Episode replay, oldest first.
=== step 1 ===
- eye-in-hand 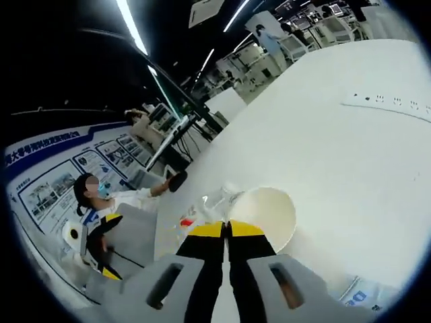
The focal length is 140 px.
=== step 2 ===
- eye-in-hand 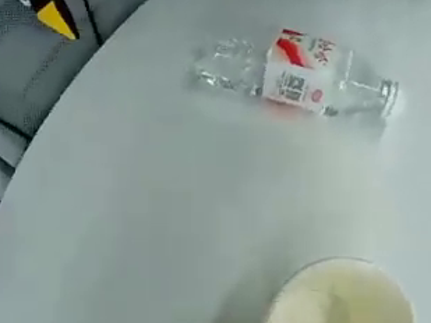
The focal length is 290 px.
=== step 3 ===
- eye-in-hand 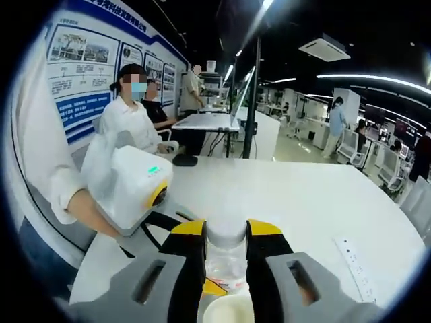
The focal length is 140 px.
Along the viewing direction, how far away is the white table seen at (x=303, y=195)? 40.4 cm.
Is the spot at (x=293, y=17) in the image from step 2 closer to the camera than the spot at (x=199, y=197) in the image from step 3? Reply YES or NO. YES.
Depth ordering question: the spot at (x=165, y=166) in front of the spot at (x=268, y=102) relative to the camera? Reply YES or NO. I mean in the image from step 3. YES.
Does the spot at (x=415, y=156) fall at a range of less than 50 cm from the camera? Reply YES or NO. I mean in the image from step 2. YES.
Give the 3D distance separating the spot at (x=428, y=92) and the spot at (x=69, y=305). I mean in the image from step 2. 38.3 cm.
